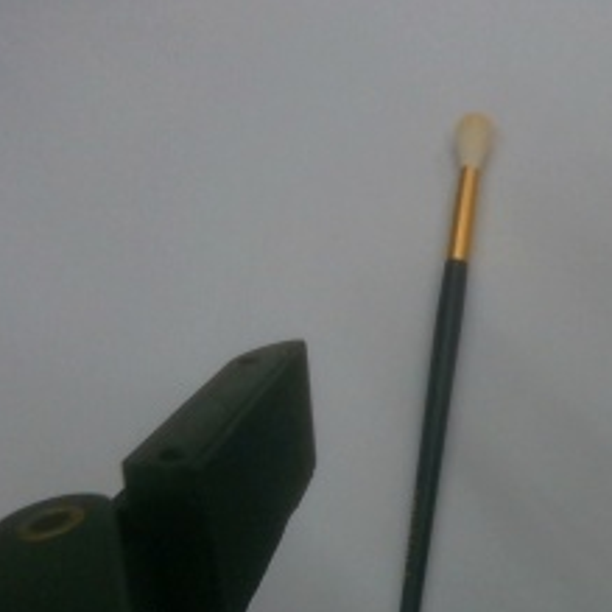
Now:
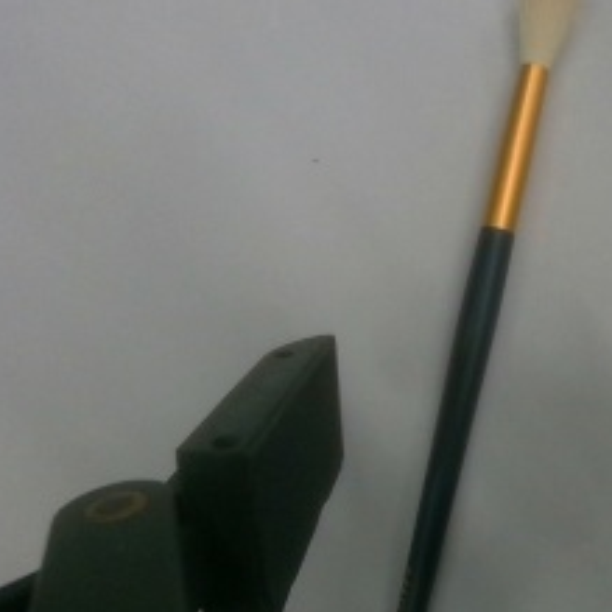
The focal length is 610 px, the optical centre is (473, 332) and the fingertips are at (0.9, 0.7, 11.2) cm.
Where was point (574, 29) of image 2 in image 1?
[493, 146]
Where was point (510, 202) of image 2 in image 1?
[463, 244]
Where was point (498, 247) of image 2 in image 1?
[457, 273]
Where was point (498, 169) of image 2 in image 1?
[453, 225]
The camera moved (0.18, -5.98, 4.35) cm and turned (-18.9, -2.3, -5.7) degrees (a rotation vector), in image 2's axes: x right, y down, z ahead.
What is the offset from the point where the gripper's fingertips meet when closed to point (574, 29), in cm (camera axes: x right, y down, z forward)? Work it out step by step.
In image 1: (493, 146)
Lens distortion: small
Without the rotation = (493, 146) rotated by (18.9, 2.3, 5.7) degrees = (557, -104)
Parallax in y = -104 - 29 = -133 px
Pixels from centre = -104 - 332 = -436 px
Depth = (focal length * move down - pixels from centre * move ahead) / parallax = (610 * (-5.98) - (-436) * 4.35) / (-133) = (-3647.8 - (-1896.6)) / (-133) = -1751.2 / (-133) = 13.2 cm
Right of the camera = (x - centre x) * depth / focal length = (574 - 473) * 13.2 / 610 = 2.2 cm
Down from the camera = (y - centre y) * depth / focal length = (29 - 332) * 13.2 / 610 = -6.6 cm
Offset = (right, down, depth) - fingertips = (2.2, -6.6, 13.2) - (0.9, 0.7, 11.2) = (1.3, -7.3, 2.0) cm
Between the fingers? no
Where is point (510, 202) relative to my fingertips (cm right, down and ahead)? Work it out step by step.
In image 1: (463, 244)
Lens distortion: small
Without the rotation = (463, 244) rotated by (18.9, 2.3, 5.7) degrees = (509, 21)
Parallax in y = 21 - 202 = -181 px
Pixels from centre = 21 - 332 = -311 px
Depth = (focal length * move down - pixels from centre * move ahead) / parallax = (610 * (-5.98) - (-311) * 4.35) / (-181) = (-3647.8 - (-1352.85)) / (-181) = -2294.95 / (-181) = 12.7 cm
Right of the camera = (x - centre x) * depth / focal length = (510 - 473) * 12.7 / 610 = 0.8 cm
Down from the camera = (y - centre y) * depth / focal length = (202 - 332) * 12.7 / 610 = -2.7 cm
Offset = (right, down, depth) - fingertips = (0.8, -2.7, 12.7) - (0.9, 0.7, 11.2) = (-0.1, -3.4, 1.5) cm
Between the fingers? no
